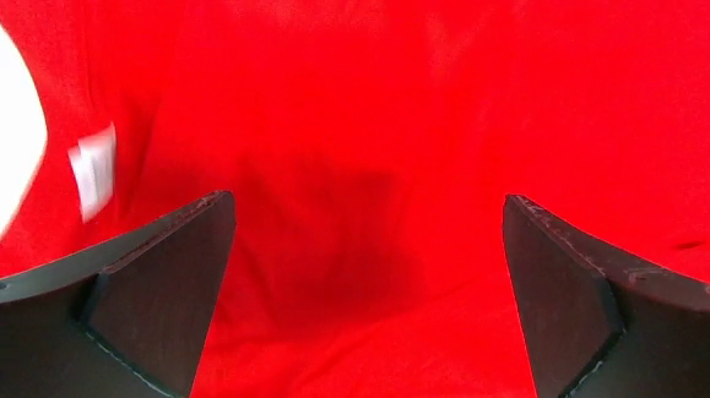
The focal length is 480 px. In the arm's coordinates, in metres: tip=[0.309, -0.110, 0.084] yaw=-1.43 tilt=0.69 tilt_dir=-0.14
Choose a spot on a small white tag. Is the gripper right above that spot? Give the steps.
Small white tag: pixel (91, 169)
Where the gripper would land: (338, 153)
Gap right in the image: about -0.101 m
Gap up in the image: about -0.001 m
Image right, in the arm's axes = (cos(yaw), sin(yaw)) = (cos(-1.43), sin(-1.43)) = (0.140, -0.990)
Image up, in the arm's axes = (-sin(yaw), cos(yaw)) = (0.990, 0.140)
Move = gap right * image right + gap up * image up = -0.101 * (0.140, -0.990) + (-0.001) * (0.990, 0.140) = (-0.015, 0.100) m
New position = tip + move = (0.309, -0.110) + (-0.015, 0.100) = (0.294, -0.010) m
Length of the move = sqrt((-0.015)^2 + 0.100^2) = 0.101 m
Lined up (within 0.02 m)? 0.101 >= 0.02, so no
